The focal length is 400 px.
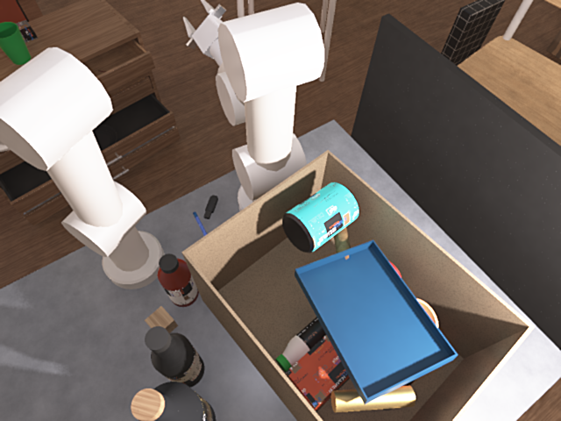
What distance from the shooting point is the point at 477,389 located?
0.51m

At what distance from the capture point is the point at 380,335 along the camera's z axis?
1.896 ft

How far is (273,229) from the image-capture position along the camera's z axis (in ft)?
2.51

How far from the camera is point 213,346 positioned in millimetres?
738

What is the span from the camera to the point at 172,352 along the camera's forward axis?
0.55 meters

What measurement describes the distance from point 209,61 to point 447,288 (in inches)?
69.33

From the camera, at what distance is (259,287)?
0.80m

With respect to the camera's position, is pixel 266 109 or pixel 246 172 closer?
pixel 266 109

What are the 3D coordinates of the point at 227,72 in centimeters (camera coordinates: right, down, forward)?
(-7.7, -20.0, 58.5)

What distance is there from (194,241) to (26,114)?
0.50m

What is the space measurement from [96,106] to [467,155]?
28.10 inches

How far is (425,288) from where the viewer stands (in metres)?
0.70

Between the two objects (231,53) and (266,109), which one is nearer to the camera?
(231,53)

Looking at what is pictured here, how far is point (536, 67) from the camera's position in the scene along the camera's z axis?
138.7 cm

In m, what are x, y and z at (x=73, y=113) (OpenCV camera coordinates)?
(-0.208, -0.097, 0.406)

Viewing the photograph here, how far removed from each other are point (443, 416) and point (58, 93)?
0.60m

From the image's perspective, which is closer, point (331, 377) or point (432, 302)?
point (331, 377)
